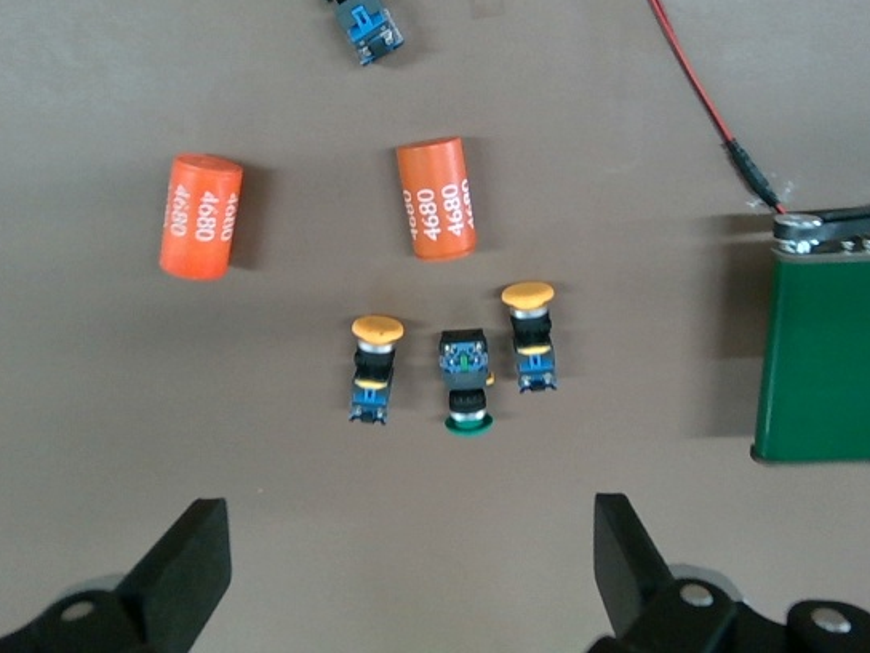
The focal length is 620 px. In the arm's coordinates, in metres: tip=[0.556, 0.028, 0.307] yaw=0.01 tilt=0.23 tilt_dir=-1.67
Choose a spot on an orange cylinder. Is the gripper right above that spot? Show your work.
Orange cylinder: pixel (202, 204)
Going straight down, the gripper lands at: (448, 242)
Error right in the picture ≈ -0.166 m
Error up in the picture ≈ 0.031 m
Picture right, in the arm's axes = (cos(yaw), sin(yaw)) = (cos(0.01), sin(0.01)) = (1.000, 0.010)
Picture up, in the arm's axes = (-sin(yaw), cos(yaw)) = (-0.010, 1.000)
Move = error right × picture right + error up × picture up = -0.166 × (1.000, 0.010) + 0.031 × (-0.010, 1.000) = (-0.166, 0.029) m
Goal = tip + move = (0.556, 0.028) + (-0.166, 0.029) = (0.390, 0.057) m
Distance to move = √((-0.166)² + 0.029²) = 0.169 m
Lined up (within 0.02 m)? 0.169 ≥ 0.02, so no
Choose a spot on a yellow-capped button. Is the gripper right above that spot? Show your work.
Yellow-capped button: pixel (376, 328)
Going straight down, the gripper lands at: (448, 242)
Error right in the picture ≈ -0.056 m
Error up in the picture ≈ -0.069 m
Picture right, in the arm's axes = (cos(yaw), sin(yaw)) = (cos(0.01), sin(0.01)) = (1.000, 0.010)
Picture up, in the arm's axes = (-sin(yaw), cos(yaw)) = (-0.010, 1.000)
Move = error right × picture right + error up × picture up = -0.056 × (1.000, 0.010) + (-0.069) × (-0.010, 1.000) = (-0.055, -0.070) m
Goal = tip + move = (0.556, 0.028) + (-0.055, -0.070) = (0.501, -0.042) m
Distance to move = √((-0.055)² + (-0.070)²) = 0.089 m
Lined up (within 0.02 m)? 0.089 ≥ 0.02, so no
